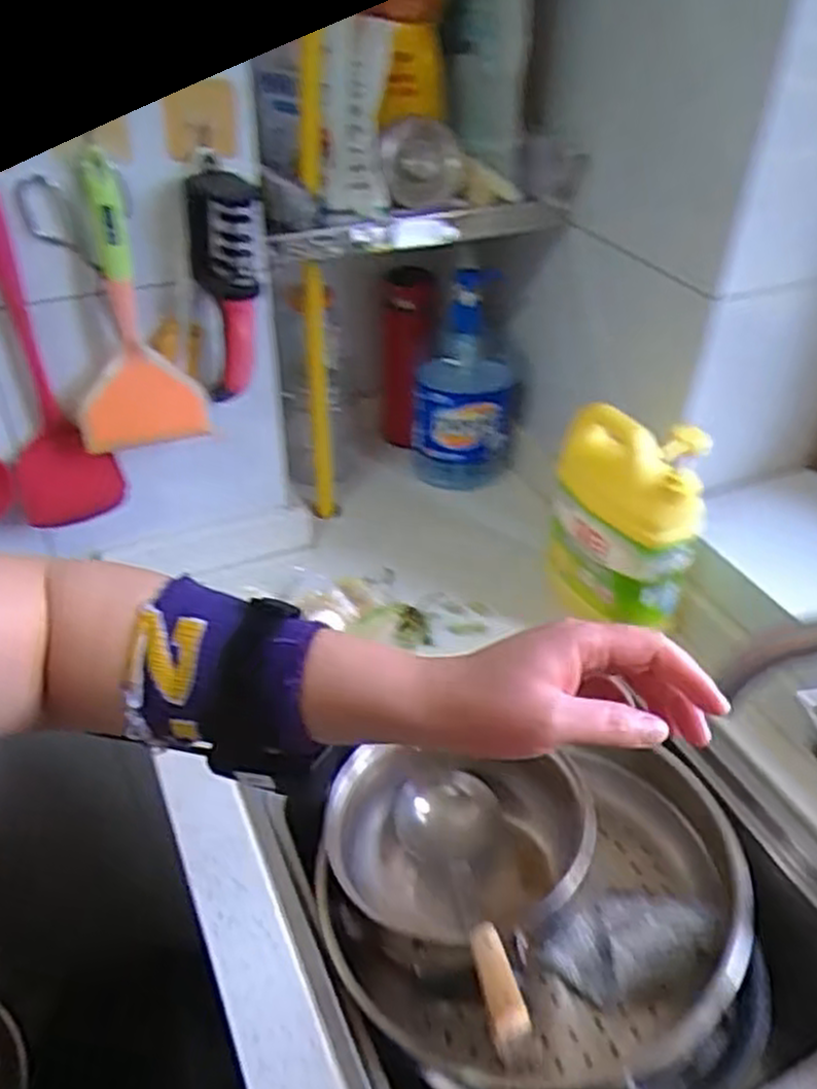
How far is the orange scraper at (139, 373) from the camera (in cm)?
74.5
